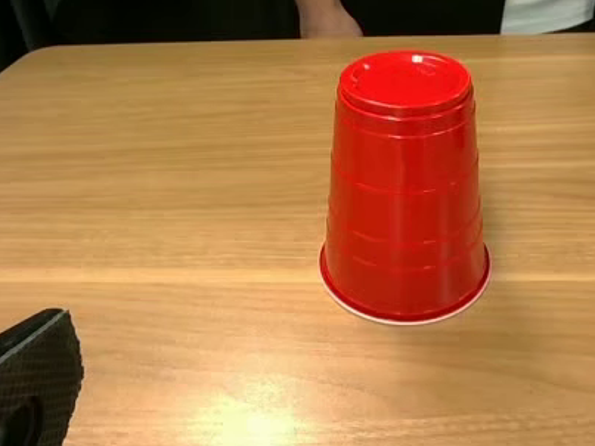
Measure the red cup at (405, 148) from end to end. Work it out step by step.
Physical size ≈ 13.5 cm
Endpoints: (405, 52), (405, 322)
Size in the image = 322 - 52 = 270 px
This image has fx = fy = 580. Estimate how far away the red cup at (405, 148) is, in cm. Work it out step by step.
Depth = focal length · physical size / size in the image = 580 · 13.5 / 270 = 29.0 cm
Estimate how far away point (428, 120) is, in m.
0.249
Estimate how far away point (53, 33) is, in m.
0.716
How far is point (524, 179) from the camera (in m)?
0.388
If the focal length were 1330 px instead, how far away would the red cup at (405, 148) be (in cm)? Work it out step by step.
Depth = focal length · physical size / size in the image = 1330 · 13.5 / 270 = 66.5 cm
